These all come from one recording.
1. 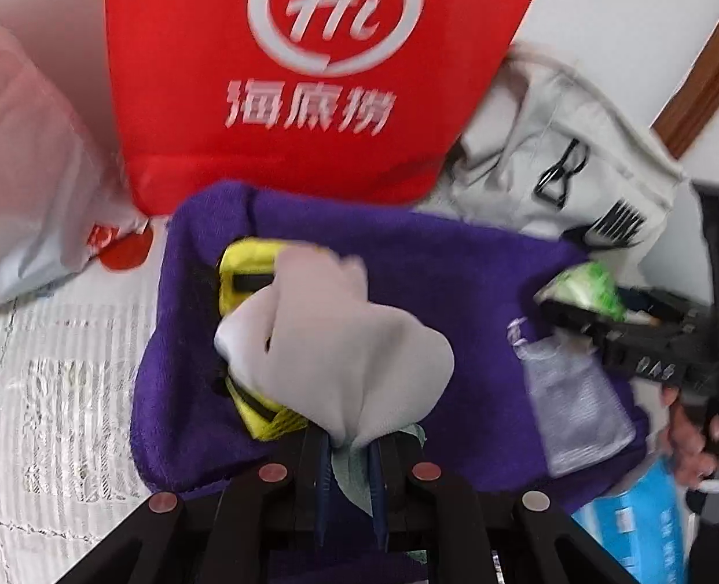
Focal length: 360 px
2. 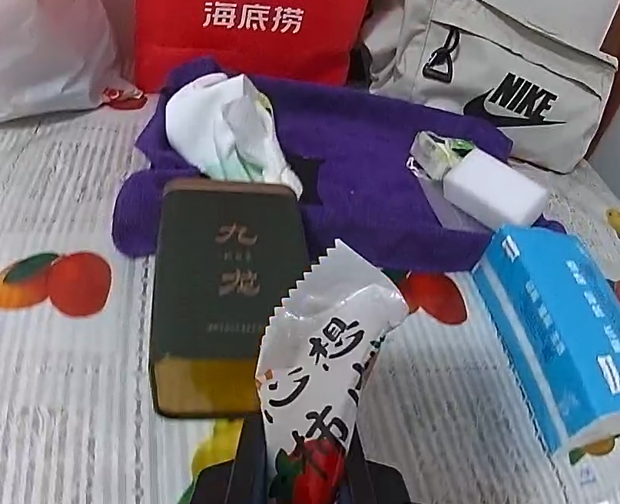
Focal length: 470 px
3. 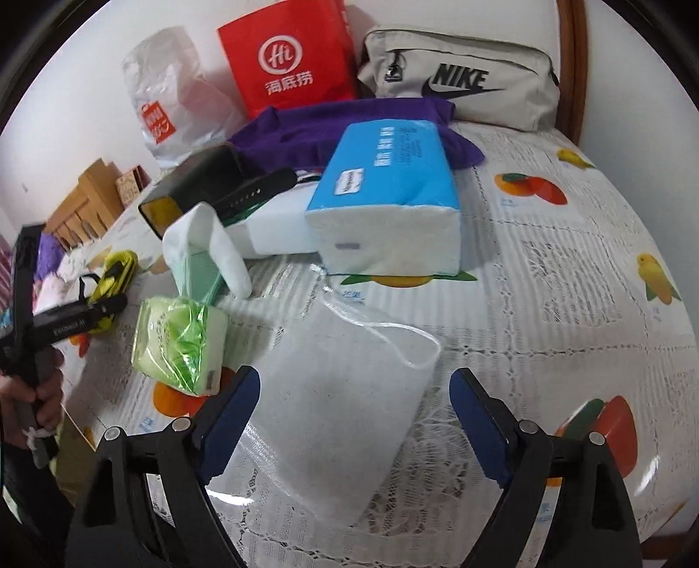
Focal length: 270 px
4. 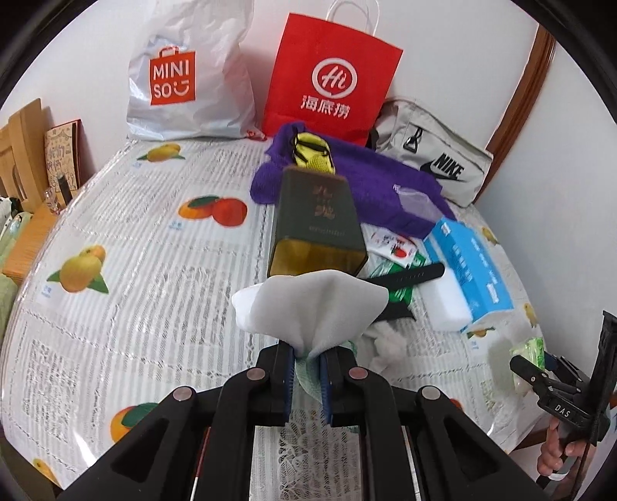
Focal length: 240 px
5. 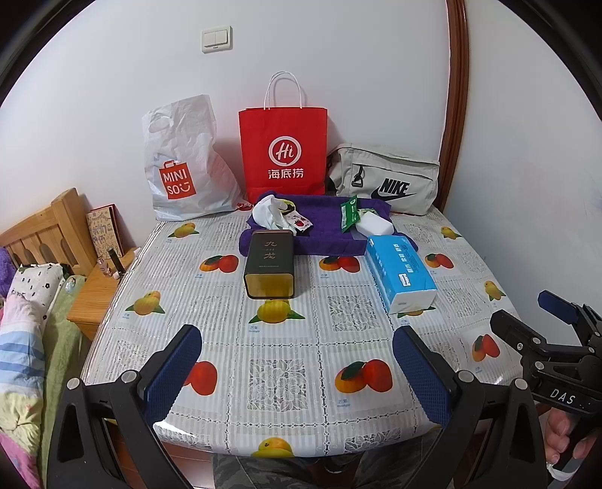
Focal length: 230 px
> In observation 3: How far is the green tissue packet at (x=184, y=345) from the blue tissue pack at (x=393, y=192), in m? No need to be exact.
0.15 m
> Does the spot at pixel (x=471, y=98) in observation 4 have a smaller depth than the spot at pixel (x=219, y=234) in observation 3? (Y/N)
N
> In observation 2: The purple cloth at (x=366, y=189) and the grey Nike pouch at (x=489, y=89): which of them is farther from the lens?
the grey Nike pouch
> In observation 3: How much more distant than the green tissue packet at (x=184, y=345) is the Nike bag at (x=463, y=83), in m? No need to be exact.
0.17 m
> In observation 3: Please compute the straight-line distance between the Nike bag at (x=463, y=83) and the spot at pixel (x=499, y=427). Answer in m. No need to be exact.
0.47 m
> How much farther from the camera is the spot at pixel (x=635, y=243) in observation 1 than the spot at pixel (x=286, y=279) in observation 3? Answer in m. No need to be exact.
0.12 m
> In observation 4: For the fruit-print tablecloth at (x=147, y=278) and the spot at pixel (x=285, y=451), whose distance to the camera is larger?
the fruit-print tablecloth at (x=147, y=278)
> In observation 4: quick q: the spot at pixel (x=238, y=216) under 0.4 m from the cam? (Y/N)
Y
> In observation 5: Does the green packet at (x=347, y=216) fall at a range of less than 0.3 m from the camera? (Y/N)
N
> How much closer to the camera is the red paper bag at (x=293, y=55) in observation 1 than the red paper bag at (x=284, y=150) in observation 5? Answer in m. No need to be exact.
0.41 m
